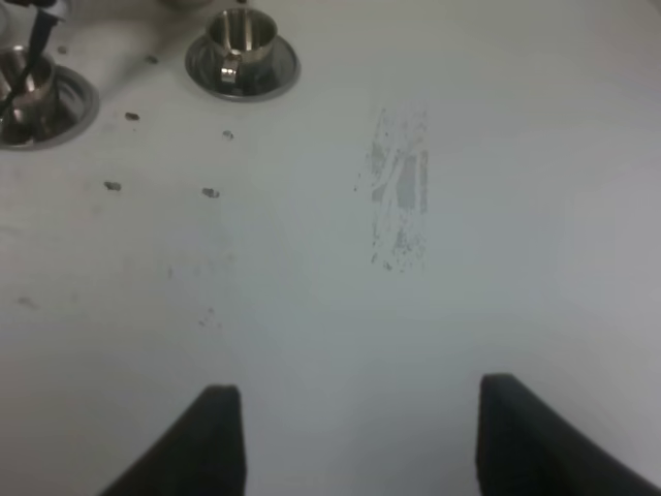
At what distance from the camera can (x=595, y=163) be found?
0.535 meters

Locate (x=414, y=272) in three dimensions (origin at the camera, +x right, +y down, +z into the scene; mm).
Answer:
(63, 15, 454)

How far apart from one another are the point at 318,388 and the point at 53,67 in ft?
1.081

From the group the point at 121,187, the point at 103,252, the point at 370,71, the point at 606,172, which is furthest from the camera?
the point at 370,71

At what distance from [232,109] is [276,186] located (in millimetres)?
98

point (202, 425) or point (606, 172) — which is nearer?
point (202, 425)

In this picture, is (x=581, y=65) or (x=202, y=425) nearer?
(x=202, y=425)

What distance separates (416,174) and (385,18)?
0.219 meters

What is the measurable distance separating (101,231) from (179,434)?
388 millimetres

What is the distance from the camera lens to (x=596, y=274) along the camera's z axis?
18.28 inches

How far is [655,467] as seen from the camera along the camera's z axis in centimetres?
37.9

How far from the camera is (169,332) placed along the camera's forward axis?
41.1 cm

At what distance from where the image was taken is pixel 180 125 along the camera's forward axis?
0.528 m

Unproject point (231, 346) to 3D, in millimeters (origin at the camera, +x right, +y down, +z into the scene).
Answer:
(-63, 62, 408)

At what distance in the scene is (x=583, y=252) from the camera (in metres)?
0.476

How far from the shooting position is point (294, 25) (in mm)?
625

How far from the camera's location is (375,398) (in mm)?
394

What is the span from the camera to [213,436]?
0.096 metres

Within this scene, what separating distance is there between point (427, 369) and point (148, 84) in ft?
1.148

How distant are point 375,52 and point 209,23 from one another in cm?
16.3

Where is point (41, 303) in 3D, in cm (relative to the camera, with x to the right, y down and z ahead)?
(-19.0, 3.4, 41.7)

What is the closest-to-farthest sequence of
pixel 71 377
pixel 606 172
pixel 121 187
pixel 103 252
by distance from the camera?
pixel 71 377 < pixel 103 252 < pixel 121 187 < pixel 606 172

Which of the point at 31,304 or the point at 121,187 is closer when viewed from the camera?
the point at 31,304
